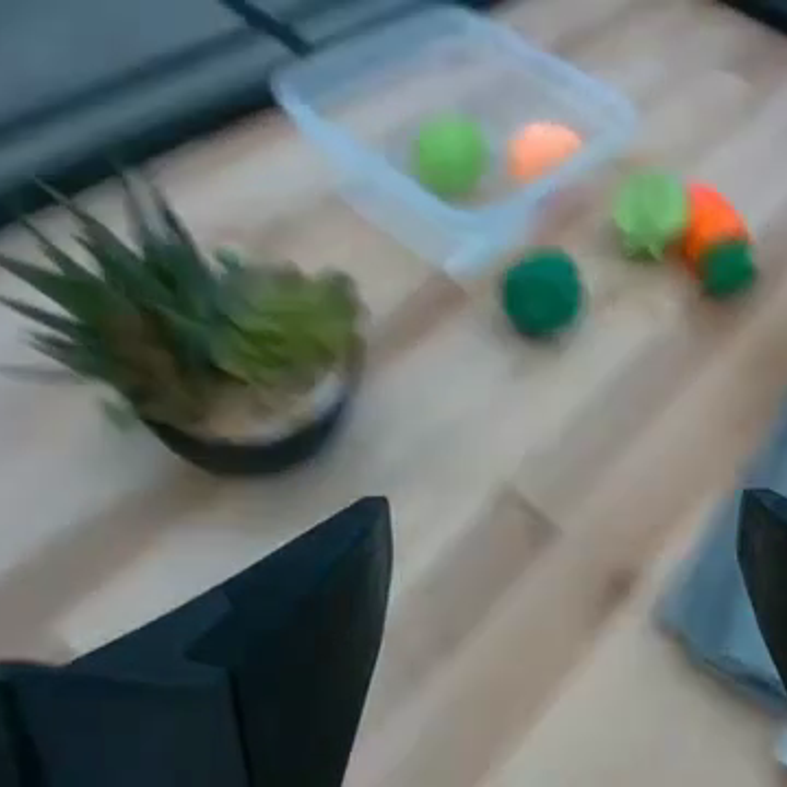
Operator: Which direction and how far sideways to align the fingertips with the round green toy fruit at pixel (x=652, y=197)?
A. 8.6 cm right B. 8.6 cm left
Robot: A.
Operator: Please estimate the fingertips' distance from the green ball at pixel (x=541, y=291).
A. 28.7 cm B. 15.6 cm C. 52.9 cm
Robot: A.
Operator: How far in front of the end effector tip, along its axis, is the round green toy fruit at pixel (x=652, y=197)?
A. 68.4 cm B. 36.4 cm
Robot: B.
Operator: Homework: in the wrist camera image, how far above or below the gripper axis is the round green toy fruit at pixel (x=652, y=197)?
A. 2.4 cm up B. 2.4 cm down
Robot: A.
